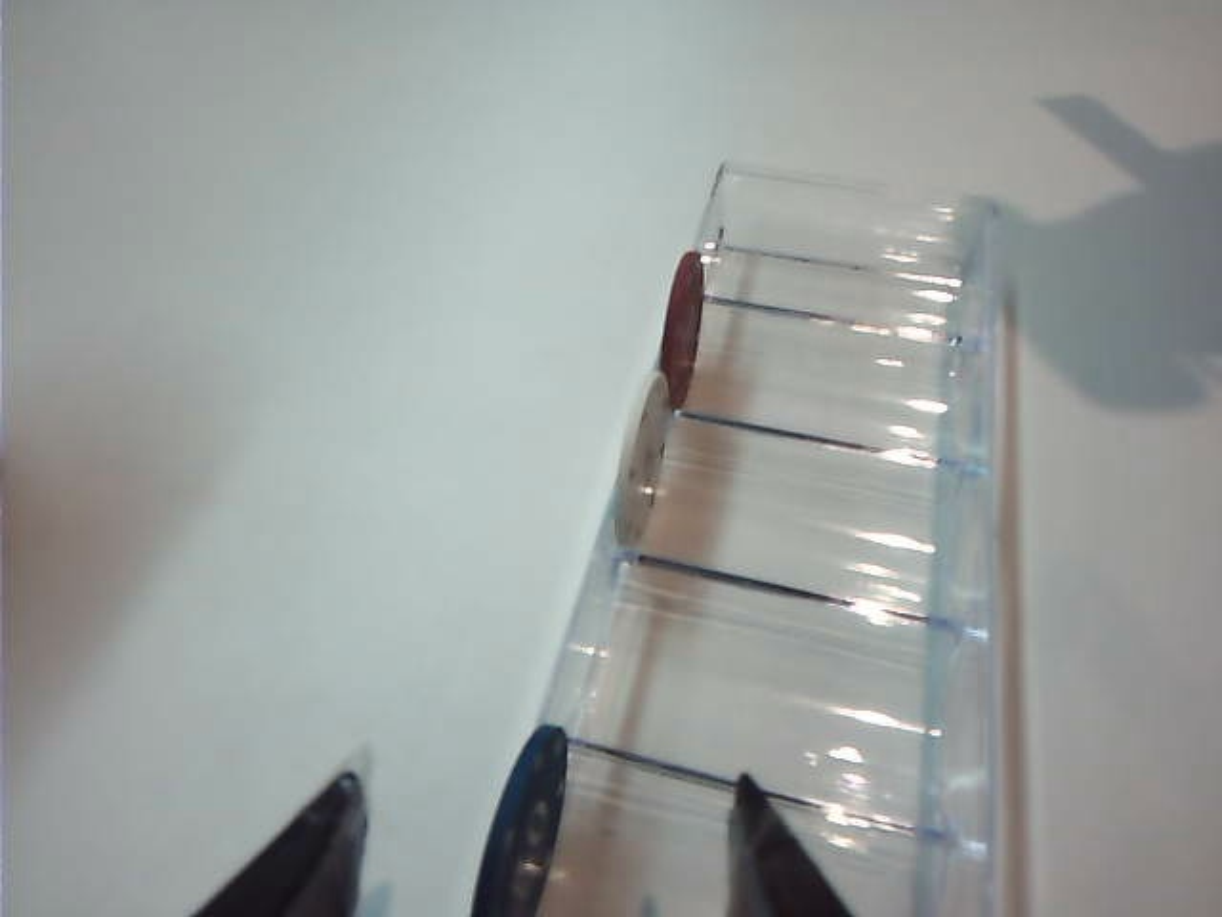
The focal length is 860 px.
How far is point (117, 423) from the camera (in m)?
0.221
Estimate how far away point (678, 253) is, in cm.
25.9
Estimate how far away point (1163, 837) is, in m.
0.158
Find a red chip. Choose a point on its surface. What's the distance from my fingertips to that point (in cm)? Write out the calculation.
Where the fingertips would meet: pixel (542, 808), depth ≈ 9.5 cm
Red chip: pixel (680, 335), depth ≈ 19.9 cm
Forward = object depth − fingertip depth = 19.9 − 9.5 = 10.4 cm
Right of the fingertips ≈ 2.2 cm
Down from the fingertips ≈ -6.7 cm
Straight-line distance = √(forward² + right² + down²) = √(10.4² + 2.2² + (-6.7)²) = 12.6 cm
